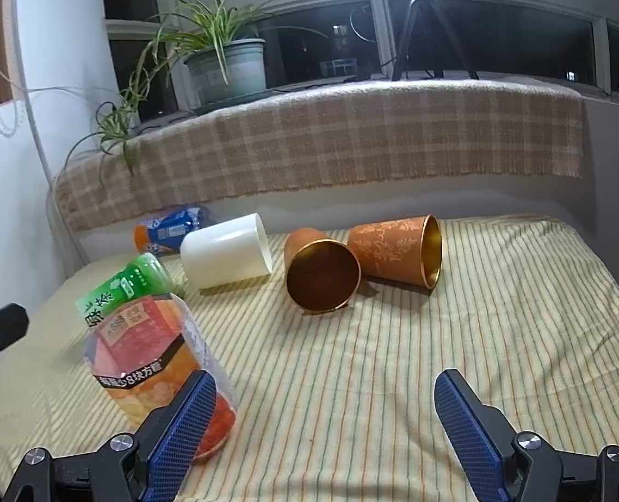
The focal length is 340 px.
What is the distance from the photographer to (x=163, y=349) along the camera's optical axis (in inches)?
7.00

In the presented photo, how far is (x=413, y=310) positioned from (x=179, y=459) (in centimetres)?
26.3

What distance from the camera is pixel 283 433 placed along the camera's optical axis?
212 millimetres

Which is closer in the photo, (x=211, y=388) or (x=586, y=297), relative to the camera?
(x=211, y=388)

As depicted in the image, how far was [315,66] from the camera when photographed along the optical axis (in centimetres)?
110.5

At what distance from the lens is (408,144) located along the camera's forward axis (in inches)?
16.53

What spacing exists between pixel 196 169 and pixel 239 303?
244 millimetres

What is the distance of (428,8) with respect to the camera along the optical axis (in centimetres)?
39.3

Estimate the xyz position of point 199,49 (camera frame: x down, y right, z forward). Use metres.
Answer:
(-0.356, -0.194, 0.486)

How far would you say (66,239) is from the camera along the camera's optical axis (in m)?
0.582

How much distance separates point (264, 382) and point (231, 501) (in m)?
0.109

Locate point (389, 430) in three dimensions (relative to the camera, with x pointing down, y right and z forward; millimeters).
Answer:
(120, 54, 198)

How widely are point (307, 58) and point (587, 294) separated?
116.5cm

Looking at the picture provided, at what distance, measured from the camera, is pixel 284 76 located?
1.144 metres

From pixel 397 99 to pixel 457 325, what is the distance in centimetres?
29.2

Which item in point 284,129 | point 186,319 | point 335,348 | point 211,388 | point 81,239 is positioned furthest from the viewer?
point 81,239

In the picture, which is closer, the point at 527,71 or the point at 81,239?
the point at 81,239

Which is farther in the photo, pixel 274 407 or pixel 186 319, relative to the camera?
pixel 274 407

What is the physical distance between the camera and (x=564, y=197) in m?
0.409

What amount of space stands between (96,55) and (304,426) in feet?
3.090

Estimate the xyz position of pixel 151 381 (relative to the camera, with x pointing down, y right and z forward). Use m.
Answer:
(0.074, -0.094, 0.170)

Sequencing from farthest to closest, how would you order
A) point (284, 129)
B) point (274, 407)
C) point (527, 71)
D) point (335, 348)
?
1. point (527, 71)
2. point (284, 129)
3. point (335, 348)
4. point (274, 407)

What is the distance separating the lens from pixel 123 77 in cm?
78.6
